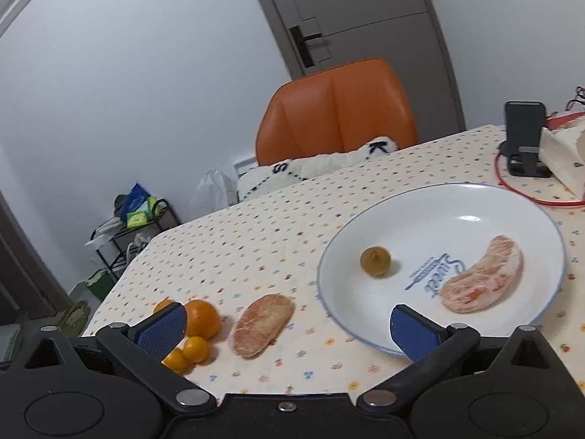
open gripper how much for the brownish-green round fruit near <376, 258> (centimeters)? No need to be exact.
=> 3
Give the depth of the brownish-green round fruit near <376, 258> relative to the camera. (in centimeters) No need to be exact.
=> 27
